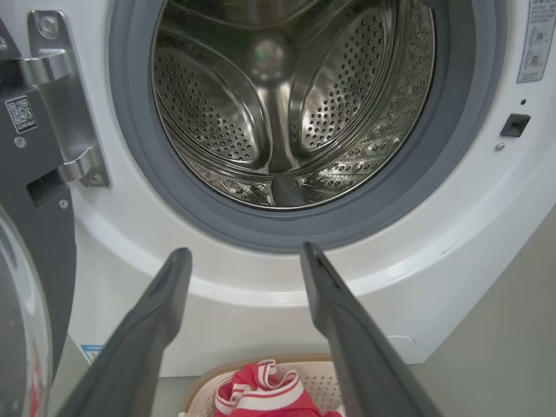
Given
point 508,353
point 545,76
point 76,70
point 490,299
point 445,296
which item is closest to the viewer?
point 76,70

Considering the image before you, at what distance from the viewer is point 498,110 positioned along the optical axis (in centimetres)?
27.0

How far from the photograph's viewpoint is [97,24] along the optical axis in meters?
0.183

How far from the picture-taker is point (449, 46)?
0.870ft

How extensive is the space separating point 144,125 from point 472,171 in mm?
329

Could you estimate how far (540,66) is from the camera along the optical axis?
249 millimetres

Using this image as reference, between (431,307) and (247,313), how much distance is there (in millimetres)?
260

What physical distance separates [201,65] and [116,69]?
13.78 inches

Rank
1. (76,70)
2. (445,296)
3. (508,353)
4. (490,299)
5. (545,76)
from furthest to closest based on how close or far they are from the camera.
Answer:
(490,299) → (508,353) → (445,296) → (545,76) → (76,70)

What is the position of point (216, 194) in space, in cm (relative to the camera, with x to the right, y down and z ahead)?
(-7.5, -1.7, 34.4)

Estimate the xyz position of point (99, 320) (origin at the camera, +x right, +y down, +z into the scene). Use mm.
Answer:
(-231, 147, 348)

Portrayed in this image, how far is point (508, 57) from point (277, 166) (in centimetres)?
46.7

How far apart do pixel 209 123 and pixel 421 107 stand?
15.88 inches

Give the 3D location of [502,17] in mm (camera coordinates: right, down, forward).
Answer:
(176, -150, 220)

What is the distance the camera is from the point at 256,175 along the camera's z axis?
646mm

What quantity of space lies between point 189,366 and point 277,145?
1.517 ft

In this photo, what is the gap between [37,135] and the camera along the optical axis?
173 mm

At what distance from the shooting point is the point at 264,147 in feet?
2.093

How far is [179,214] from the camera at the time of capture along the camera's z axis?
0.292 m

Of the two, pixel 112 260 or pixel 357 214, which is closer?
pixel 112 260

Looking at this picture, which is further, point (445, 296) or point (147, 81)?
point (445, 296)

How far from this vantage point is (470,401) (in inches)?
20.08

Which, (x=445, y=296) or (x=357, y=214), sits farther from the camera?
(x=445, y=296)
